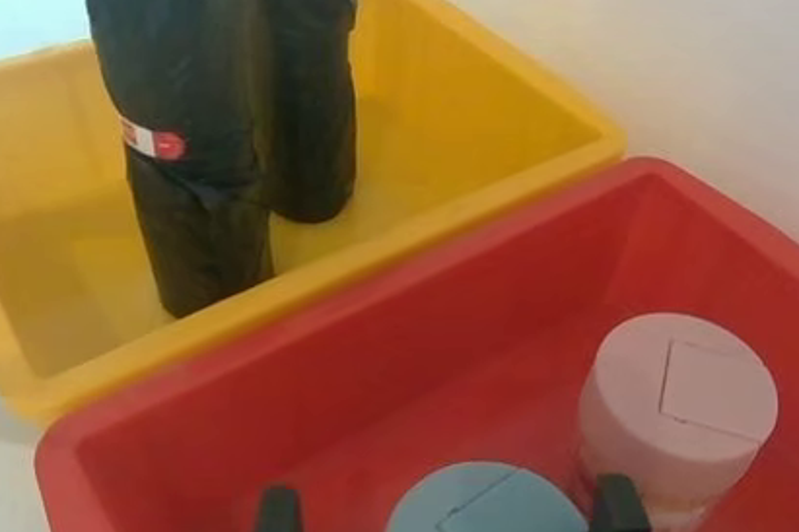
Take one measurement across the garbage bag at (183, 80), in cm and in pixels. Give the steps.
Real size: about 4.2 cm
Edges: (112, 95), (249, 68)
Apparent size = sqrt((249 - 112)^2 + (95 - 68)^2) = 140 px
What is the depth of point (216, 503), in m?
0.246
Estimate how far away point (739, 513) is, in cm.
25.5
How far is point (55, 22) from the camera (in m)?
0.400
